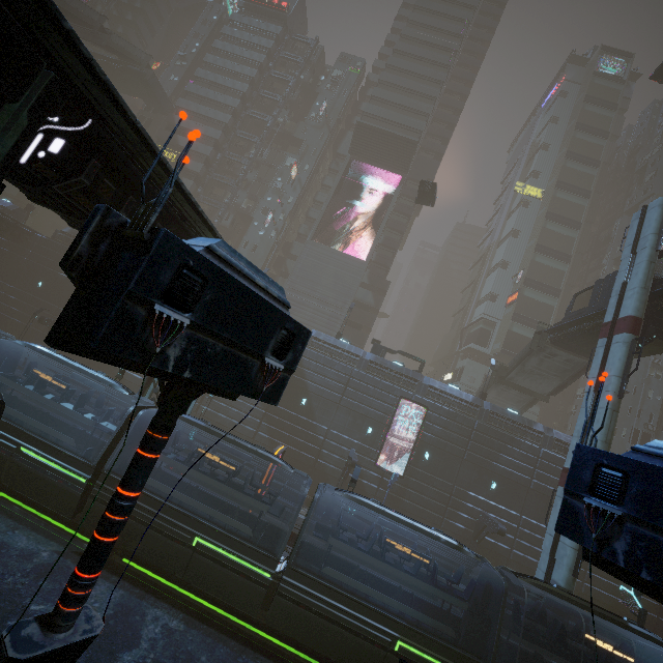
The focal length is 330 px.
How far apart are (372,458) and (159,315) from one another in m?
29.4

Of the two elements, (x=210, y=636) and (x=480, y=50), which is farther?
(x=480, y=50)

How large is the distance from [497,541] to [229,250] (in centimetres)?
3417

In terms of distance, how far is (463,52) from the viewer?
5678cm

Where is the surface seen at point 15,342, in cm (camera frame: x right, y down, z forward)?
(-1572, 54, 1647)

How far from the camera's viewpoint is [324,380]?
31.3 m

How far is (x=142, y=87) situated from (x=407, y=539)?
6593 cm

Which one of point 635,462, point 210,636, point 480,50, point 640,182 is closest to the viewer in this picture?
point 635,462

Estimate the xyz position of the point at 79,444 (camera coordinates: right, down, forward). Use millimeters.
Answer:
(-11902, 5352, 15641)

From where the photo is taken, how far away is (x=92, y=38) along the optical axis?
3847cm

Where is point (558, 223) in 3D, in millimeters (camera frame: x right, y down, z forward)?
(35776, -17032, 52156)

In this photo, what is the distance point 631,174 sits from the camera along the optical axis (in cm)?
6562

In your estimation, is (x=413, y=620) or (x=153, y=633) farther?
(x=413, y=620)

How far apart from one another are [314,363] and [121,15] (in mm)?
71114

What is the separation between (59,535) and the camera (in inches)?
540

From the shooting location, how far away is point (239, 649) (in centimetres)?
1214

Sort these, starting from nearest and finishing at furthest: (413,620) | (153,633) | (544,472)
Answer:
1. (153,633)
2. (413,620)
3. (544,472)

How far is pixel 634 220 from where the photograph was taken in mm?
21375

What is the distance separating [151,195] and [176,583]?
14.7m

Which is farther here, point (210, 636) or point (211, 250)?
point (210, 636)

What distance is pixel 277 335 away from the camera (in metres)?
4.53

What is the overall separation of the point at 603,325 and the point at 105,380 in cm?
2753

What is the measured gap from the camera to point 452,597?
12359 millimetres
